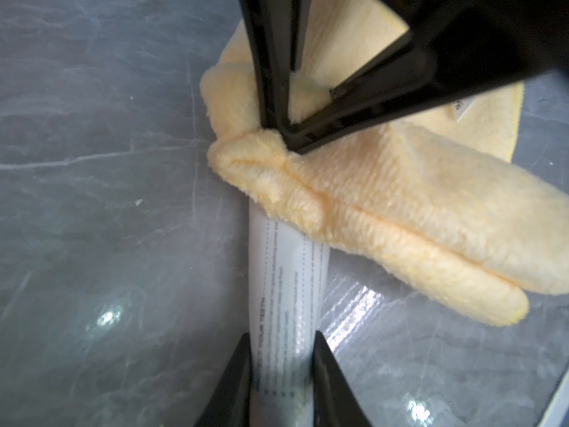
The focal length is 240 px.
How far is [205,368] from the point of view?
0.323 ft

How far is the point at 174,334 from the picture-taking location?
99 millimetres

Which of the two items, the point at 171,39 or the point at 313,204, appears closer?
the point at 313,204

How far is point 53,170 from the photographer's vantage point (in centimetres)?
10.1

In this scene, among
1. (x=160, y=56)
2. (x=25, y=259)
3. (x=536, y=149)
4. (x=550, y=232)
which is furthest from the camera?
(x=536, y=149)

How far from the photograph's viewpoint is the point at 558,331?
12.8cm

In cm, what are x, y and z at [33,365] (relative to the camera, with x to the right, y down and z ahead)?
(-9.3, 5.3, 9.0)

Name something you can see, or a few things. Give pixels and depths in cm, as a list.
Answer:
- yellow cloth [411, 206]: 7.6 cm

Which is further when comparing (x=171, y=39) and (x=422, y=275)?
(x=171, y=39)

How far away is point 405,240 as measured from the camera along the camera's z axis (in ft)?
0.258

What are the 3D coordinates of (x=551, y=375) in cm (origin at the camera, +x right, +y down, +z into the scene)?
(13.7, 7.8, 12.3)

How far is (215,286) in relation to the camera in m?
0.104

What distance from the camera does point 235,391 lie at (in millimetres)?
66

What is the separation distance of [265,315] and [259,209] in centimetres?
3.6

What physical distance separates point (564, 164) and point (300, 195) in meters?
0.179

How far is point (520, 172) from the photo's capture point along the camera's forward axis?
3.18 inches

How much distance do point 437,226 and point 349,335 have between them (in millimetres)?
62

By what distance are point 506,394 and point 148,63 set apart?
23.1 centimetres
